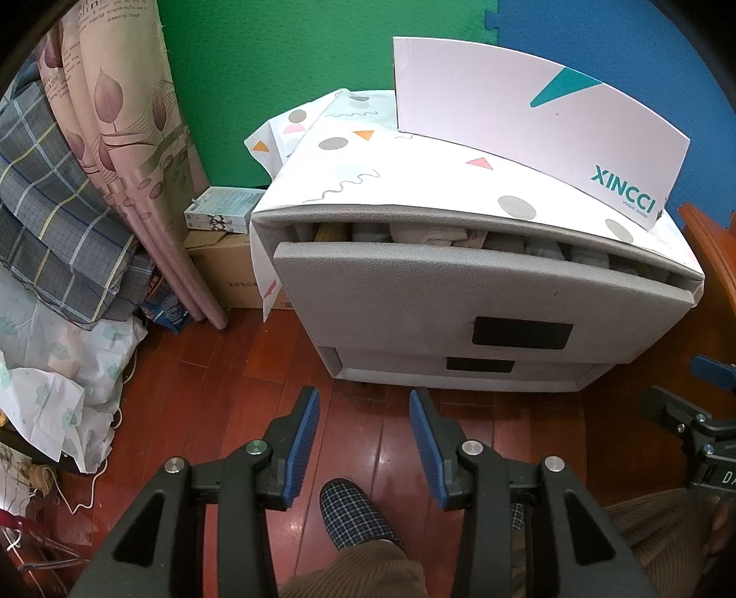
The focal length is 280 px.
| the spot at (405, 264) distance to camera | 20 centimeters |
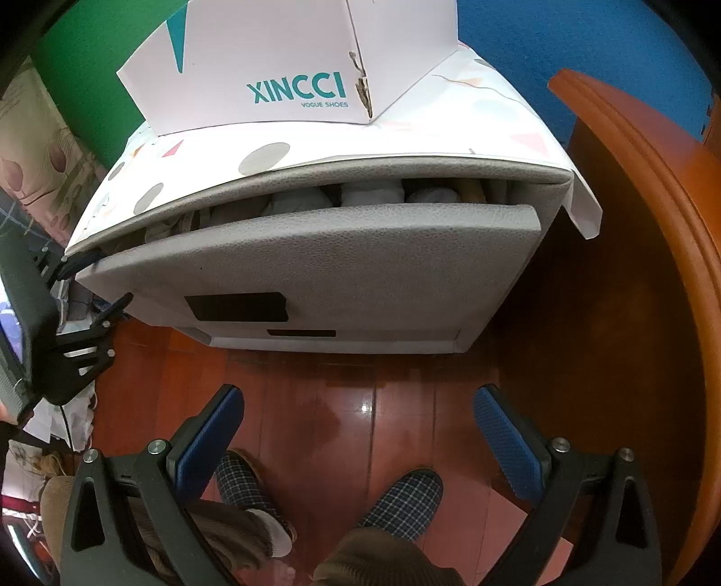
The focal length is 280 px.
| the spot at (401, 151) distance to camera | 12 centimeters |
